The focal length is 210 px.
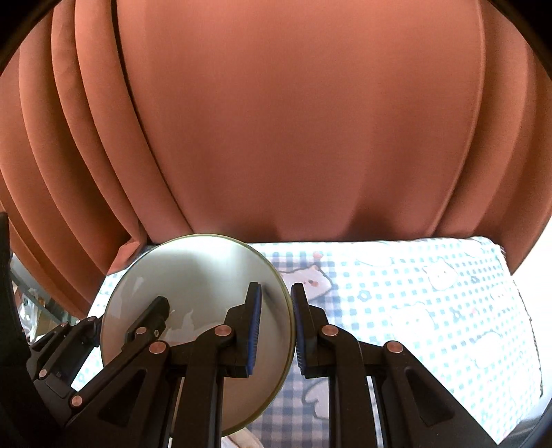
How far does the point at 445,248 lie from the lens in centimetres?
41.8

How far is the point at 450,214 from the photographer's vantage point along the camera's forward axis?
1.329 ft

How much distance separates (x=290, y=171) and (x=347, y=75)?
0.623 ft

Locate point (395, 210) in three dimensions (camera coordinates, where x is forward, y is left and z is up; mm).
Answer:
(400, -260, 56)

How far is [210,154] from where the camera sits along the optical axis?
32.6 cm

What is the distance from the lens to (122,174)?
0.315m

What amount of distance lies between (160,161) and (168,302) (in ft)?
0.957

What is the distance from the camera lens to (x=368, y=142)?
30.1 cm

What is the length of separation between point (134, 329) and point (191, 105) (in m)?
0.305

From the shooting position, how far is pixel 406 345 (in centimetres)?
28.3

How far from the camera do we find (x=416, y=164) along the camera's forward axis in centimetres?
31.4

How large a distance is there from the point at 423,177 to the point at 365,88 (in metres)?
0.210

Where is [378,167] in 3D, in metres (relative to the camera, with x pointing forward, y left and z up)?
(0.333, -0.186, 0.123)

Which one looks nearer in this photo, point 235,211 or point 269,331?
point 269,331

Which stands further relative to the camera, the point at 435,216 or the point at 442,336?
the point at 435,216

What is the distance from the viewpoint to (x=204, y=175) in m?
0.357

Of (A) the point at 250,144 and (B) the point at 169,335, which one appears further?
(A) the point at 250,144

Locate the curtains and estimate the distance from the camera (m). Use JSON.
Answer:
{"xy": [311, 121], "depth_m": 0.283}
